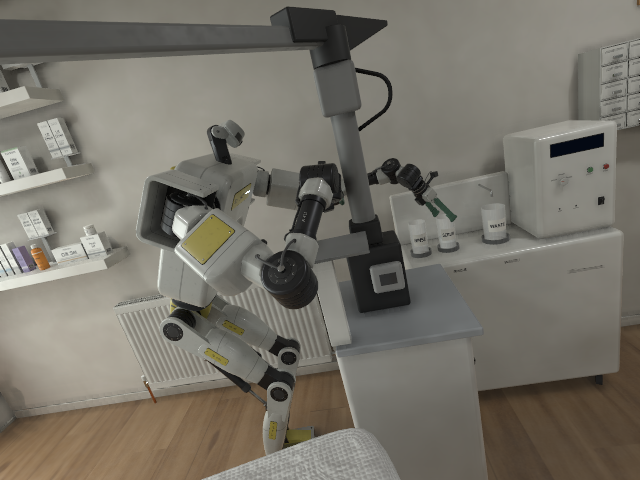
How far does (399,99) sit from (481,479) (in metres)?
1.491

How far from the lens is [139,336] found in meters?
2.031

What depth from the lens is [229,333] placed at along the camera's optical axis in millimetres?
1325

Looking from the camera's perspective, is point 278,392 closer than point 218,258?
No

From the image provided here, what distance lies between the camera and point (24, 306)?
212.9 cm

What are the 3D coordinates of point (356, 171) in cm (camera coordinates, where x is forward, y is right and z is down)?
(95.9, 9.9, -18.7)

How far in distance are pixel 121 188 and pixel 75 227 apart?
0.375 m

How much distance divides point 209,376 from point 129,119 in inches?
57.92

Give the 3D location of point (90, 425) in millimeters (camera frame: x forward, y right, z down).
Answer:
(2168, -1413, 1142)

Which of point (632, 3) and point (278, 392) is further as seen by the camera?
point (632, 3)

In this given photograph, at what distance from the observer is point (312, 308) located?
189.8 centimetres

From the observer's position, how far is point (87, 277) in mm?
2035

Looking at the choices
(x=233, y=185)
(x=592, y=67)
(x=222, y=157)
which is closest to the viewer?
(x=233, y=185)

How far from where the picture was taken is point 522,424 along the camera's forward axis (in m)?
1.509

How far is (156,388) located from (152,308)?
1.823 feet

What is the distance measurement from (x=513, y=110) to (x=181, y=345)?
1.726 m

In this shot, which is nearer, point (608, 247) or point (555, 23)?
point (608, 247)

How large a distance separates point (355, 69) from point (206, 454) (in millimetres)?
1847

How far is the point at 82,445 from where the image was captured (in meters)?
2.018

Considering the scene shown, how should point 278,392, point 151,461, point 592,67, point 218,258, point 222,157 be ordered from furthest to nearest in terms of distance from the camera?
point 151,461, point 592,67, point 278,392, point 222,157, point 218,258

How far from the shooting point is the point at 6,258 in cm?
189.5

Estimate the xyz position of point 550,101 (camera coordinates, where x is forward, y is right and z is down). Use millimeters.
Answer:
(1585, 1038, -624)

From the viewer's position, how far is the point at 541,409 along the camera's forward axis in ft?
5.101
